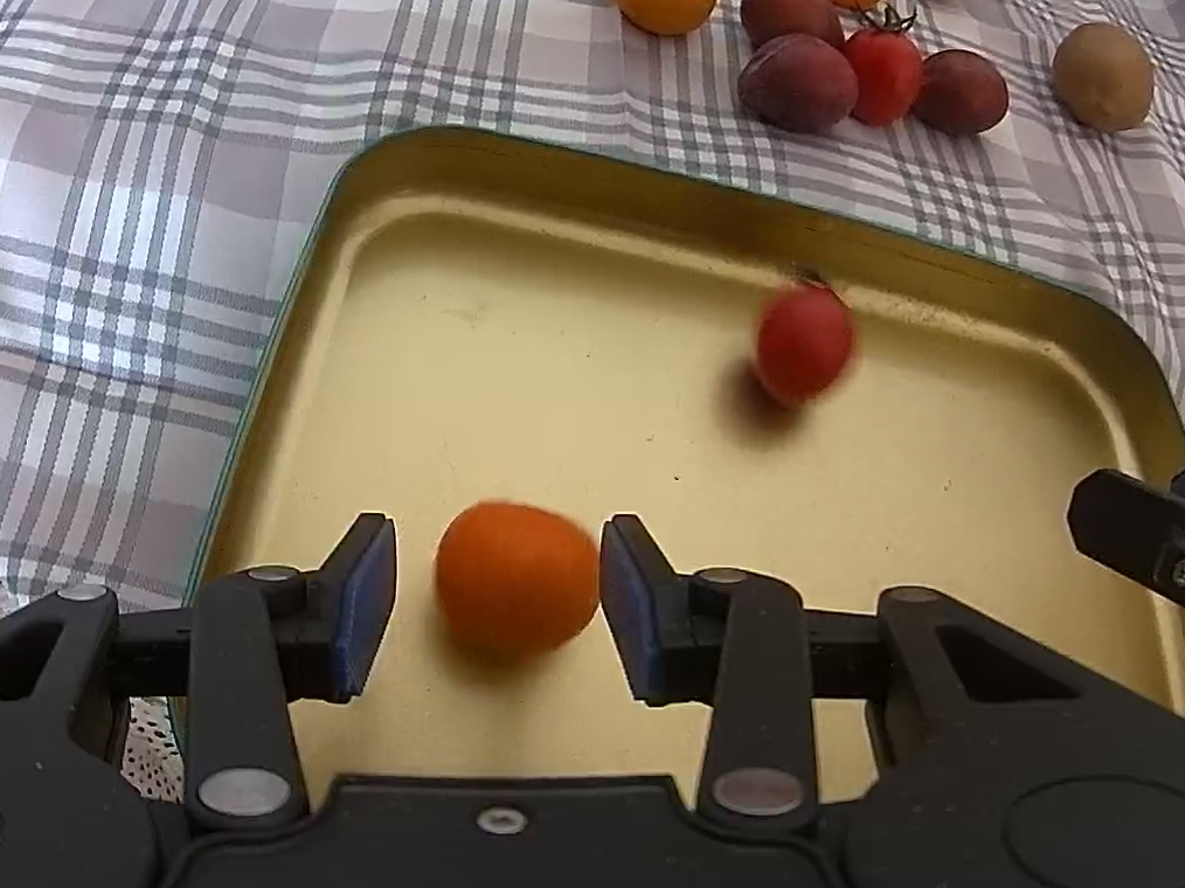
Prompt: Going by the photo, to move the gold tin tray near 556,272 to where the red tomato near 804,342 is, would you go right or left?
Response: right

Prompt: can you tell me if the small orange near 518,590 is down or up from the red tomato near 804,342 in the picture?
Response: down

Prompt: quick one: does the red tomato near 804,342 move right or left to get to the small orange near 518,590?
Response: left

Prompt: From the camera's point of view, does the small orange near 518,590 need to move closer or farther to get to the gold tin tray near 556,272?
Response: farther

Prompt: Looking at this image, is the red tomato near 804,342 too wide for a gripper whose fingers open to 0.072 meters?
Response: No.

Prompt: In the image, to move the gold tin tray near 556,272 to the small orange near 518,590, is the direction down or up?
Response: down

